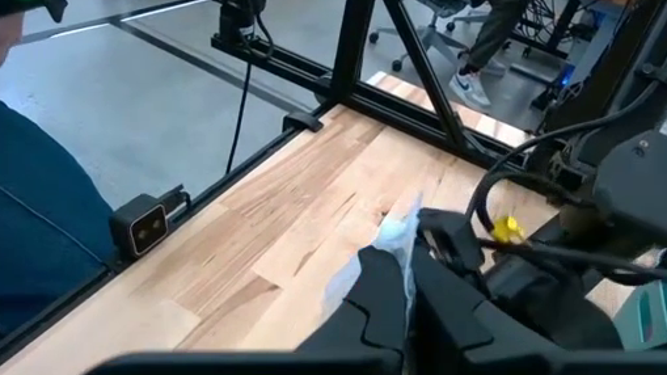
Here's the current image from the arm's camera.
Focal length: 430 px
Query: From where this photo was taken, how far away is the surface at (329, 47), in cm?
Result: 274.7 cm.
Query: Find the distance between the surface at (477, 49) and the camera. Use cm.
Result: 241.7 cm.
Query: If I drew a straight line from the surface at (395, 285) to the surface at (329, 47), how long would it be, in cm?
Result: 281.9 cm.
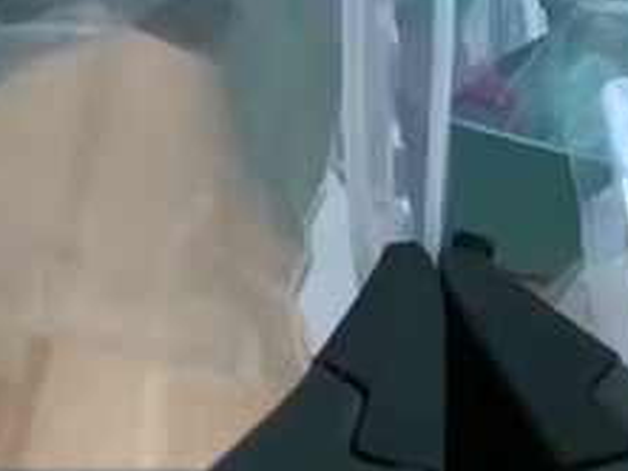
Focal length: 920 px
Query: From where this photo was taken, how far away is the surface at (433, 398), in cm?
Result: 7.0 cm.
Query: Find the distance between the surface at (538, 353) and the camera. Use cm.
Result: 7.7 cm.
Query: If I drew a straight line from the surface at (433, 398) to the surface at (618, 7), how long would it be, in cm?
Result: 37.3 cm.
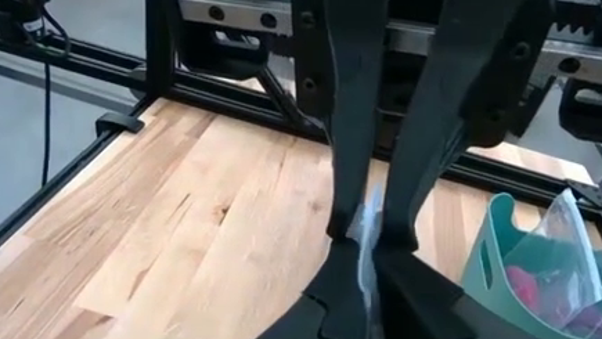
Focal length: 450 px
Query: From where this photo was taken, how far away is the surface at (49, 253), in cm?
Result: 45.5 cm.
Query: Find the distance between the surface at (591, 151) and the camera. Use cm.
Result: 251.5 cm.
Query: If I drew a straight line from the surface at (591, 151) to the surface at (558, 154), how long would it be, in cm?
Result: 31.1 cm.
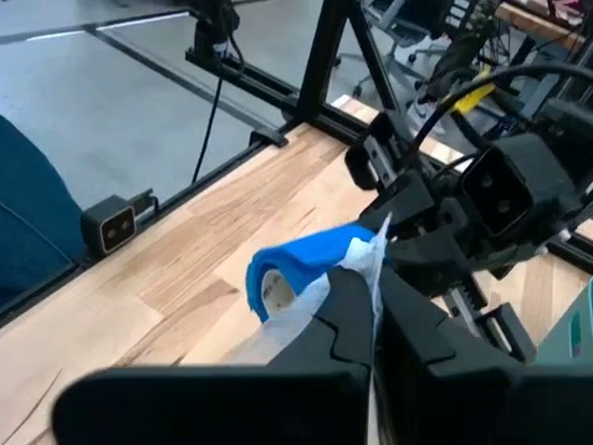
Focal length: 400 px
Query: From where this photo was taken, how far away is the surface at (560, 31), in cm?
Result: 164.3 cm.
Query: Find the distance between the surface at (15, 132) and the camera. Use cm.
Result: 59.7 cm.
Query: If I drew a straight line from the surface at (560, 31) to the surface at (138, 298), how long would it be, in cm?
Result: 200.7 cm.
